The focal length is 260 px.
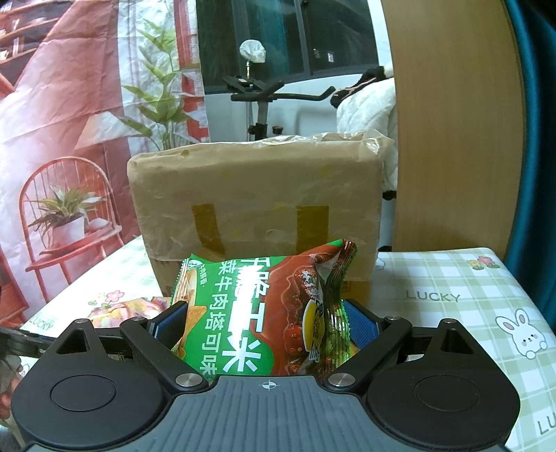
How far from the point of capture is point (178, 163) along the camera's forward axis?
0.24 metres

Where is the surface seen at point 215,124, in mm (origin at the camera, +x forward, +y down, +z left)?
(1499, -751, 339)

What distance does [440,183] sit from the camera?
0.49m

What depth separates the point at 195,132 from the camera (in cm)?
107.2

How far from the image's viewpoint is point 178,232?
0.946ft

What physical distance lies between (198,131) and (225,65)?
87.8 centimetres

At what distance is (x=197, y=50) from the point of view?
928 millimetres

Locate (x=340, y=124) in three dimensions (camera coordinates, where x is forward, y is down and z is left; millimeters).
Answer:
(815, -412, -247)

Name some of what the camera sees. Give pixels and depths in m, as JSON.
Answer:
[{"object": "wooden panel", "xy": [451, 121], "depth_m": 0.407}, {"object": "colourful packet", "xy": [128, 309], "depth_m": 0.208}, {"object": "exercise bike", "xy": [261, 97], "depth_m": 0.907}, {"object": "red printed backdrop", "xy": [70, 104], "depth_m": 0.645}, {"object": "plastic-lined cardboard box", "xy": [253, 194], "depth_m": 0.233}]

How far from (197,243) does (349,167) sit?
0.594 ft

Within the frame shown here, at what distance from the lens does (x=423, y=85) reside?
414 mm

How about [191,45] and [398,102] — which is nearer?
[398,102]

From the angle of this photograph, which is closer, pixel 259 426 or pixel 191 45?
pixel 259 426

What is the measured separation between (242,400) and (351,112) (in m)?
0.87

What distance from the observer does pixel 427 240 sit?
0.57 m

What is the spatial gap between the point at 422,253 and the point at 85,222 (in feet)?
3.61

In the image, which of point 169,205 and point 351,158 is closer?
point 351,158

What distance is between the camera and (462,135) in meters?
0.40
